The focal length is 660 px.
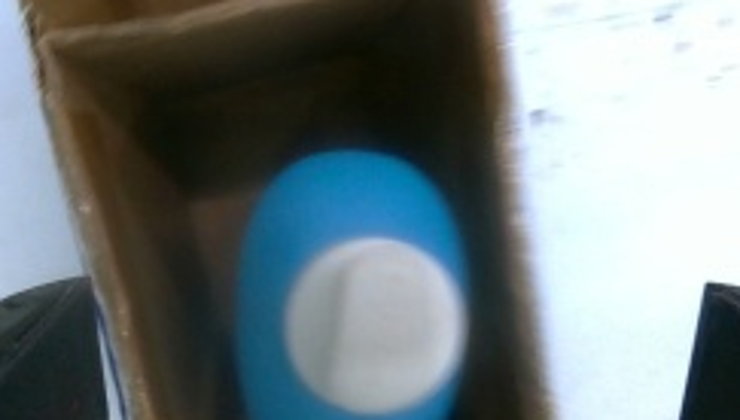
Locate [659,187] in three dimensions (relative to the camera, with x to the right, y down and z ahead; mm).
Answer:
(144, -11, 342)

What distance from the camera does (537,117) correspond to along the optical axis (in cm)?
33.4

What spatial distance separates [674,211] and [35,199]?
0.315 meters

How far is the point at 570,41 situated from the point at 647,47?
3.8 centimetres

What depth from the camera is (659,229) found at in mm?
342

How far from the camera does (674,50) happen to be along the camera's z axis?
0.340 metres

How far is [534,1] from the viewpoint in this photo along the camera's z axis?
1.091ft

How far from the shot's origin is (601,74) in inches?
13.28

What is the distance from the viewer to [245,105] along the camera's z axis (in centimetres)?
29.1

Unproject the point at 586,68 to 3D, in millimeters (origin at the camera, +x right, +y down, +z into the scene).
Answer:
(105, -68, 336)

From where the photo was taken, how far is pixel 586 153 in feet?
1.108

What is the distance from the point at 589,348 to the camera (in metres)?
0.337

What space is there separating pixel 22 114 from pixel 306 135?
0.448 feet

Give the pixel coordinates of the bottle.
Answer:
[351,321]

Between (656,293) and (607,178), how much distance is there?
0.209 feet
